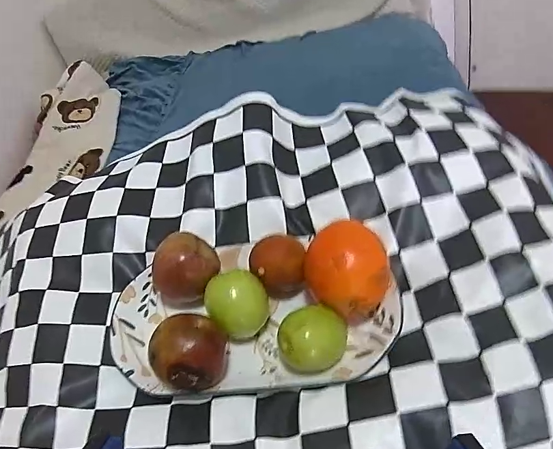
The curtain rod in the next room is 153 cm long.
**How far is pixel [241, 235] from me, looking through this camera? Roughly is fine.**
18 in

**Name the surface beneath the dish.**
A black and white checkered cloth

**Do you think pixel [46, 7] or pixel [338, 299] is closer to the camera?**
Pixel [338, 299]

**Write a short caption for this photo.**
Assorted fruit on a decorated plate

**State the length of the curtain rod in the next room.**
The curtain rod in the next room is 153 cm long.

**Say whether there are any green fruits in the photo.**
Yes, there are green fruits in the photo.

